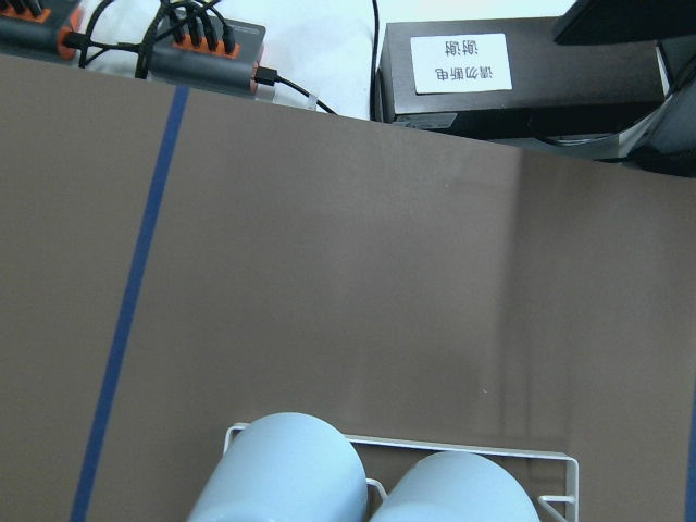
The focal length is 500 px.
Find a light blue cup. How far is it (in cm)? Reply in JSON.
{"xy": [290, 468], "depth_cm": 20.7}
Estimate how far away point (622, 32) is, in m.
0.335
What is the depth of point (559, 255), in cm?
35.7
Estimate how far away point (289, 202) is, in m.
0.356
